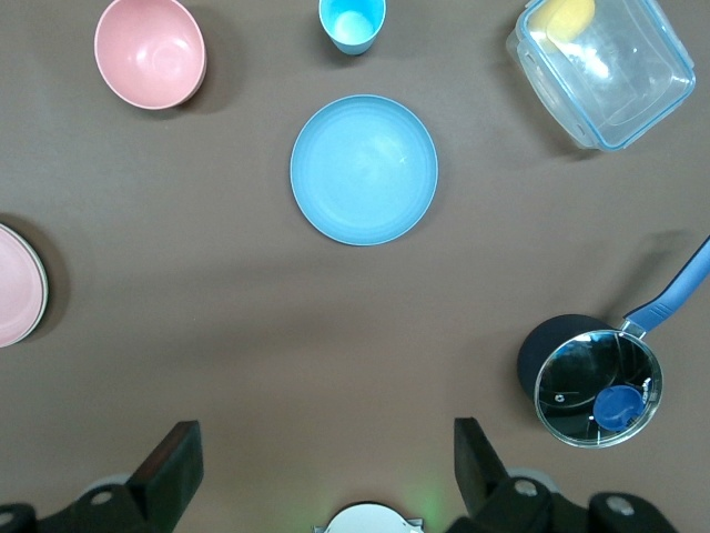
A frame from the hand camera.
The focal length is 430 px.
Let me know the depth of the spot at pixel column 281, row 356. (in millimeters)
Around 653 mm.
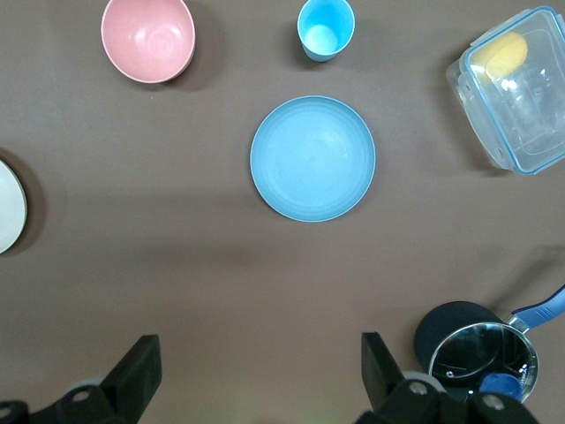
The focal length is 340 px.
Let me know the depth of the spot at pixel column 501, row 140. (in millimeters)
Around 479 mm.
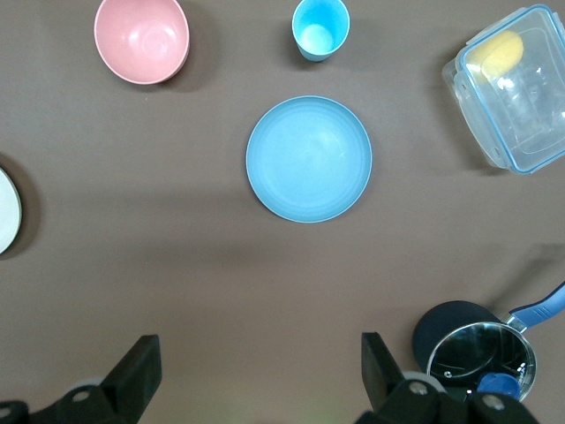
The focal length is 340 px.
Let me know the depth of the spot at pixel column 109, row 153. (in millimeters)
Around 564 mm.
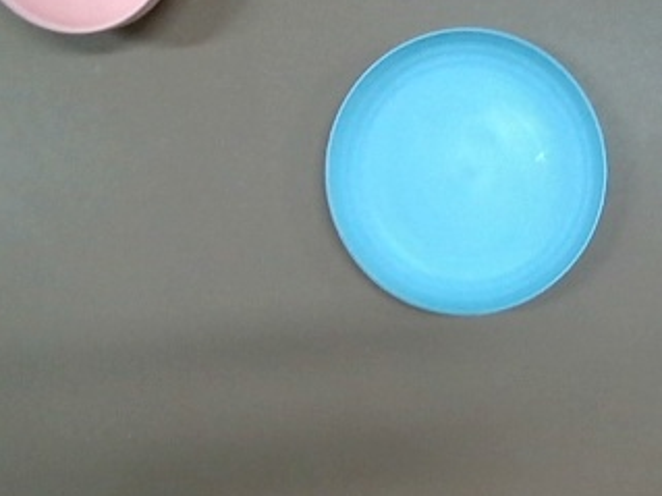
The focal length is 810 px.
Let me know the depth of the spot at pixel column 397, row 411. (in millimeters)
Around 613 mm.
